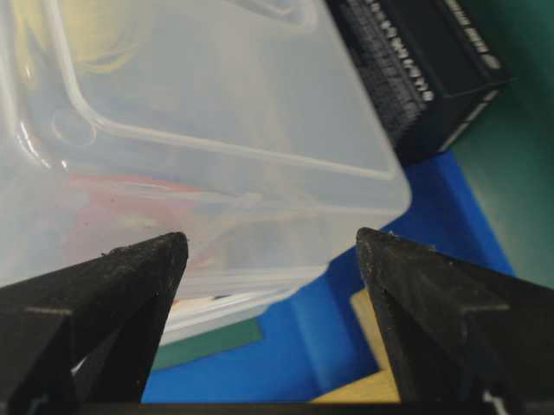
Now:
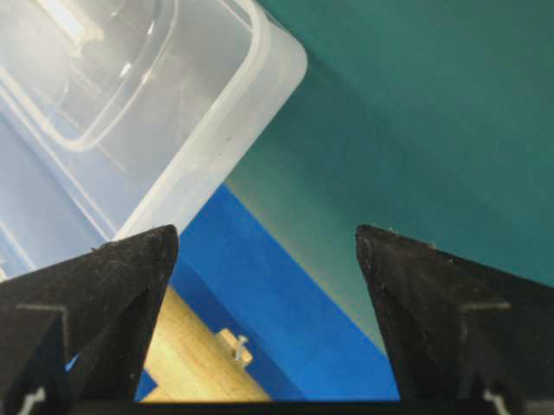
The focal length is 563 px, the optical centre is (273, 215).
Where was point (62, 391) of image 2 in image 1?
on the gripper
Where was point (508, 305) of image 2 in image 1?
on the gripper
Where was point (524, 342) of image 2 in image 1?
on the gripper
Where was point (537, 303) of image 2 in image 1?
on the gripper
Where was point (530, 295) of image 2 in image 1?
on the gripper
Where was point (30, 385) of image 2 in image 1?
on the gripper
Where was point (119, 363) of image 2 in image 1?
on the gripper
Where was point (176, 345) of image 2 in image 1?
hidden
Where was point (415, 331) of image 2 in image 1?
on the gripper
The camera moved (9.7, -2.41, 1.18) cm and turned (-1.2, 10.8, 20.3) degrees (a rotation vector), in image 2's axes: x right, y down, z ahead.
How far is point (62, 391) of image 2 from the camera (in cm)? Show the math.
Match in image 1: it moves with the camera, so can't triangulate
Depth by eye ≈ 9.3 cm
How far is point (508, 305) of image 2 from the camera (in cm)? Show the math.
Match in image 1: it moves with the camera, so can't triangulate
Depth by eye ≈ 8.8 cm
